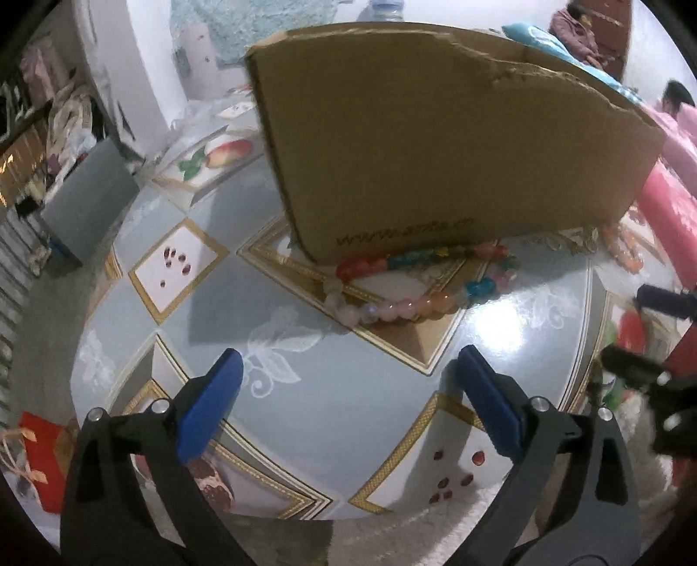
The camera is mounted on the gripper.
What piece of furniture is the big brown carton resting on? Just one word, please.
Table
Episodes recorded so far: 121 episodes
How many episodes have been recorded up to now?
121 episodes
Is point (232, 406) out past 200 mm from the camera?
No
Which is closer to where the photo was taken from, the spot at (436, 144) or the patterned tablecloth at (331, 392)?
The spot at (436, 144)
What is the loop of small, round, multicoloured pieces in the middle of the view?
It is a string of colourful beads, like a bracelet or necklace.
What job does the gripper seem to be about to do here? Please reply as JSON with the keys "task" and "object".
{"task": "pick up or place", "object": "beaded string"}
